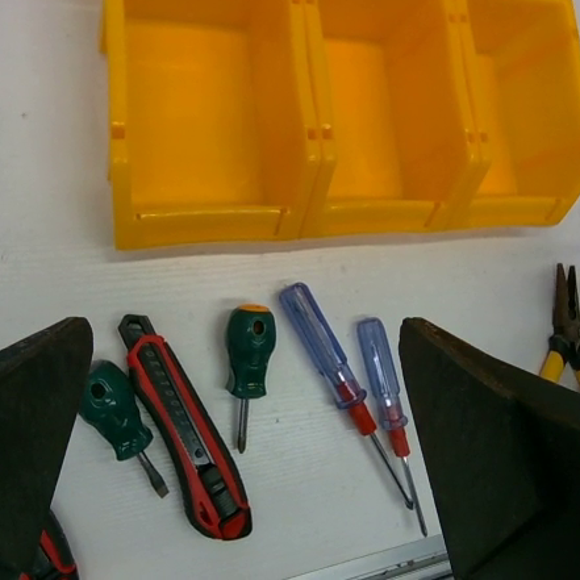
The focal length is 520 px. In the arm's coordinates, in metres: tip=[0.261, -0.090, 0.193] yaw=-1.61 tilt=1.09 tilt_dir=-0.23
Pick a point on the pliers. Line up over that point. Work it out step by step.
Pliers: pixel (566, 342)
Spot straight below the gripper: (157, 344)
Offset right in the picture ≈ 0.349 m
Offset up in the picture ≈ 0.002 m
Picture right, in the arm's axes = (cos(yaw), sin(yaw)) = (cos(-1.61), sin(-1.61)) = (-0.039, -0.999)
Picture up, in the arm's axes = (-sin(yaw), cos(yaw)) = (0.999, -0.039)
Move = offset right * picture right + offset up * picture up = 0.349 * (-0.039, -0.999) + 0.002 * (0.999, -0.039) = (-0.012, -0.349) m
New position = tip + move = (0.261, -0.090) + (-0.012, -0.349) = (0.249, -0.439) m
Distance to move = sqrt((-0.012)^2 + (-0.349)^2) = 0.349 m
Lined up before moving (within 0.02 m)? 0.349 >= 0.02, so no
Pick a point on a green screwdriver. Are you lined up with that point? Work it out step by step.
Green screwdriver: pixel (250, 333)
Spot straight below the gripper: (157, 344)
Offset right in the picture ≈ 0.056 m
Offset up in the picture ≈ 0.007 m
Picture right, in the arm's axes = (cos(yaw), sin(yaw)) = (cos(-1.61), sin(-1.61)) = (-0.039, -0.999)
Picture up, in the arm's axes = (-sin(yaw), cos(yaw)) = (0.999, -0.039)
Move = offset right * picture right + offset up * picture up = 0.056 * (-0.039, -0.999) + 0.007 * (0.999, -0.039) = (0.005, -0.056) m
New position = tip + move = (0.261, -0.090) + (0.005, -0.056) = (0.266, -0.146) m
Distance to move = sqrt(0.005^2 + (-0.056)^2) = 0.056 m
Lined up (within 0.02 m)? 0.056 >= 0.02, so no
